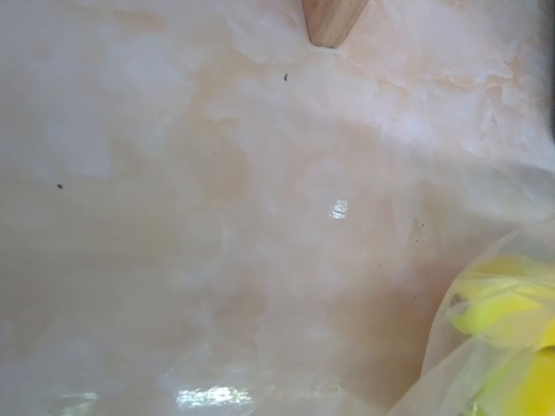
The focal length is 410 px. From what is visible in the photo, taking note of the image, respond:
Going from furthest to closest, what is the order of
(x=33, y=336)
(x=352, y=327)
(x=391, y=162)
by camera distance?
(x=391, y=162) > (x=352, y=327) > (x=33, y=336)

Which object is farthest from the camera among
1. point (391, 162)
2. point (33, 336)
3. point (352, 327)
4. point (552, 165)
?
point (552, 165)

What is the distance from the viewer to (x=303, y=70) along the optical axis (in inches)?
7.28

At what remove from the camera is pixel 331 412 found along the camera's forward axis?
14.7cm

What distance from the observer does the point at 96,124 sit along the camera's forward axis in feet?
0.522

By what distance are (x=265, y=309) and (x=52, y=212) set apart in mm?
69

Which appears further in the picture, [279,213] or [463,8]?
[463,8]

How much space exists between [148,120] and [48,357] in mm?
76

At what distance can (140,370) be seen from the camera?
139mm

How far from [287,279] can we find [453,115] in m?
0.119

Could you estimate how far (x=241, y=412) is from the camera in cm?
14.1

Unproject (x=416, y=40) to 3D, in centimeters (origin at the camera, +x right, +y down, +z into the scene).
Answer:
(7.2, -8.1, 20.8)

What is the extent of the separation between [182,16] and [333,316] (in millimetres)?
121

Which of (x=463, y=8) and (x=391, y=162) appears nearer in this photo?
(x=391, y=162)

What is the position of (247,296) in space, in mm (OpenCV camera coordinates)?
(-9, 30, 153)

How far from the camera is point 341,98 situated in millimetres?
186

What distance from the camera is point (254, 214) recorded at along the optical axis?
0.531 ft

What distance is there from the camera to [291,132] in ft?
0.576

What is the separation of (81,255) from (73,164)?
0.091 ft

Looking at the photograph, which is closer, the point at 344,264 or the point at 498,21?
the point at 344,264

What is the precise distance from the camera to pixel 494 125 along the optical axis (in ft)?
0.681

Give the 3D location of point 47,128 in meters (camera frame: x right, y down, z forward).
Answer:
(-0.067, -0.022, 0.155)
